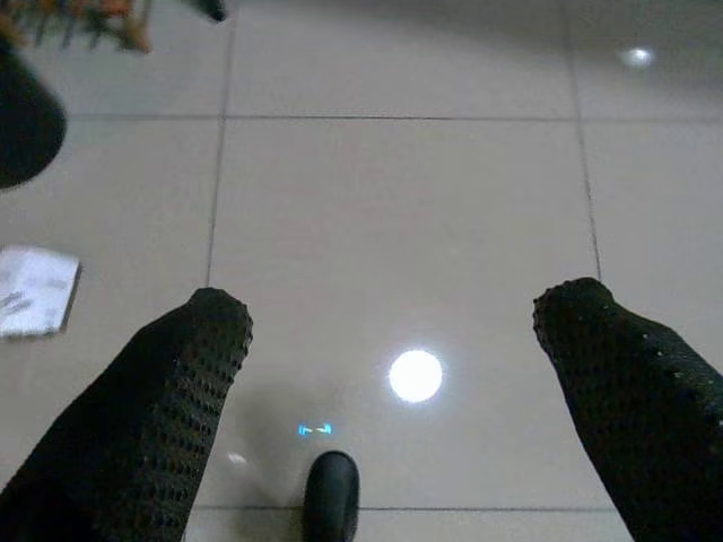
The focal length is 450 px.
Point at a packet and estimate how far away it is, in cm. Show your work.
Position in the image: (34, 294)
Endpoints: (40, 247), (40, 335)
Span in pixels = 335 − 247 = 88 px
Actual span ≈ 11.9 cm
Distance = focal length × actual span / span in pixels = 450 × 11.9 / 88 = 60.9 cm
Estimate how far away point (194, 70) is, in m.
0.759
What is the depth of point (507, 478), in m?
0.585
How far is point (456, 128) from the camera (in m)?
0.741
